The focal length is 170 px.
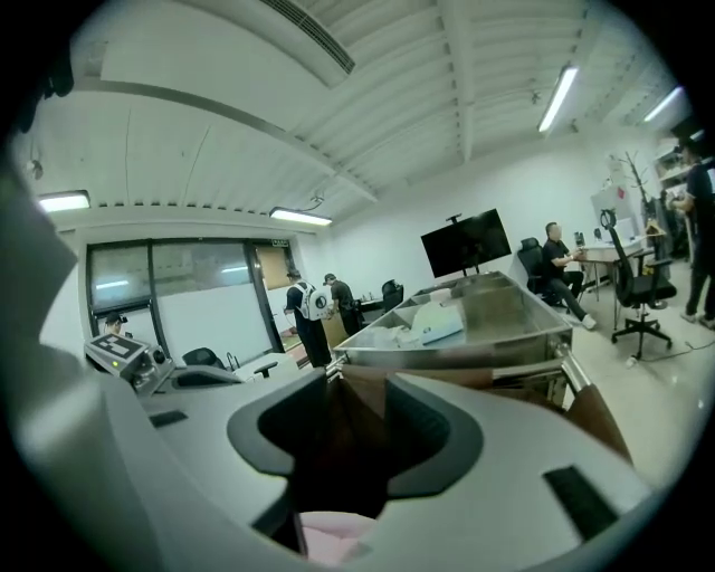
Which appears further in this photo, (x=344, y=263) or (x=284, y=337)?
(x=344, y=263)

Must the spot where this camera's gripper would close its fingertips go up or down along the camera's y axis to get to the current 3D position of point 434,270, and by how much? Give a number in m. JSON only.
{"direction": "up", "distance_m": 0.277}

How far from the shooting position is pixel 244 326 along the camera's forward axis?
2580 mm

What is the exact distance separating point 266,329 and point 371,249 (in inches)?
103.30

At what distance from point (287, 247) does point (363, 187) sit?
2.08 metres

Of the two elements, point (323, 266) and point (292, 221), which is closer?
point (292, 221)

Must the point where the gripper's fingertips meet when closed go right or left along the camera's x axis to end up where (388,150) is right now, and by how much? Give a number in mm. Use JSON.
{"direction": "right", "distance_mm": 473}

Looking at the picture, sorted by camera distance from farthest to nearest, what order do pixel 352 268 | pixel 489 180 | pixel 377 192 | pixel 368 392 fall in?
pixel 352 268
pixel 377 192
pixel 489 180
pixel 368 392

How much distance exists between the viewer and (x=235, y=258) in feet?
8.82

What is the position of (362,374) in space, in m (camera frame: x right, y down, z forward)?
(0.013, 0.171, 0.300)

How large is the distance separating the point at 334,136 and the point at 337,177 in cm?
57.1

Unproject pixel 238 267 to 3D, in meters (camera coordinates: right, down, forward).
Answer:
(-2.138, -0.321, 2.712)

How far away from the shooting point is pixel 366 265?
362.7cm

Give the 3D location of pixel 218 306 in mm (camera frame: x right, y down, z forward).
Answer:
(-2250, 353, 2309)

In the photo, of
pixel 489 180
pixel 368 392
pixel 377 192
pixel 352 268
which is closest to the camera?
pixel 368 392

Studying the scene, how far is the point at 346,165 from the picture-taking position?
7.038 feet

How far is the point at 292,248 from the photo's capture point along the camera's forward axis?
3627mm

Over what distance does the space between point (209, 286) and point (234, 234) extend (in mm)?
998

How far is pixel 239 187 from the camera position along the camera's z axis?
6.019 ft

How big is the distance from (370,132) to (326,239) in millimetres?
2591

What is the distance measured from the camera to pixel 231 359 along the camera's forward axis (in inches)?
86.31

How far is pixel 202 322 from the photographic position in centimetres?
205.0

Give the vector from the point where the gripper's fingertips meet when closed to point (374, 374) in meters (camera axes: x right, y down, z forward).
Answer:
(0.041, 0.109, 0.177)

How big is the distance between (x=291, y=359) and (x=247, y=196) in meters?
2.52

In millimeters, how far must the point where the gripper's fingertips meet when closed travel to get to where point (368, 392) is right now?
243

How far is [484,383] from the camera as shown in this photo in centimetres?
16.8
